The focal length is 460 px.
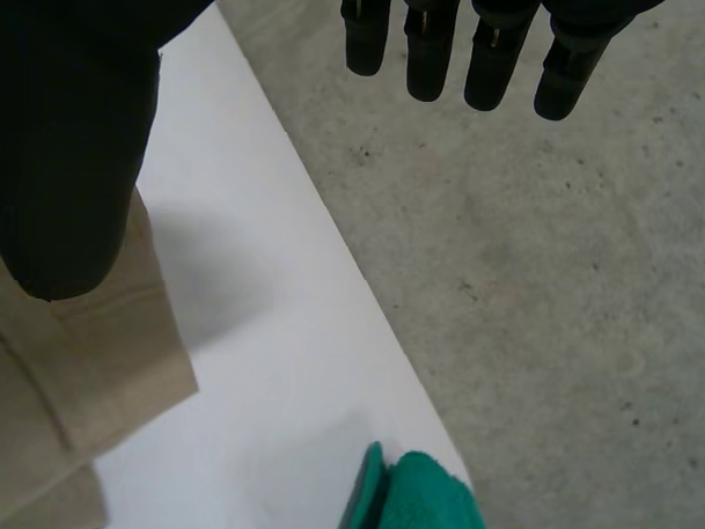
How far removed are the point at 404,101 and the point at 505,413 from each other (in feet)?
1.326

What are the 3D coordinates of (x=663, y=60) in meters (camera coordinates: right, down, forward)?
(0.324, -0.212, 0.474)

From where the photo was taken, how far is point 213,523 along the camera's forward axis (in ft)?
0.628

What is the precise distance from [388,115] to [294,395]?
37.5 cm

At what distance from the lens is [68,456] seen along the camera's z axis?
0.149 m

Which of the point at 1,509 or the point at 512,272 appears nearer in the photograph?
the point at 1,509

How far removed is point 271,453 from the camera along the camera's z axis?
24.6cm

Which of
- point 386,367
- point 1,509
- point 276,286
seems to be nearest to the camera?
point 1,509

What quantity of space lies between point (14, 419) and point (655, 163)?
57.9 cm

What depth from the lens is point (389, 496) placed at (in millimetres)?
280

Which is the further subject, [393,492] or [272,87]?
[272,87]

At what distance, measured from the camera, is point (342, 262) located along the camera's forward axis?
532 millimetres

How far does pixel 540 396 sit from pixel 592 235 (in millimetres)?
203

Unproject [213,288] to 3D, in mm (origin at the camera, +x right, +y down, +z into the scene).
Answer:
(-82, 14, 268)

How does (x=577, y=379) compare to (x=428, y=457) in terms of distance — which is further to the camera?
(x=577, y=379)

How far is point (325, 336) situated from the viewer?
0.385m

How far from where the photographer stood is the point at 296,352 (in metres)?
0.324

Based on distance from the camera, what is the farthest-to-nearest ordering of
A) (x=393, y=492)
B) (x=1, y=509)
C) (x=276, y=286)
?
(x=276, y=286), (x=393, y=492), (x=1, y=509)

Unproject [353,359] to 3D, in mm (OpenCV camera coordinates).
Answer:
(1, 86, 416)

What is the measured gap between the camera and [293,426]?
0.276 m

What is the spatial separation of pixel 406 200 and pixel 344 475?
343 mm

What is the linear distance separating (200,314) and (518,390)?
44.7 cm

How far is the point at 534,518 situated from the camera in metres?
0.588
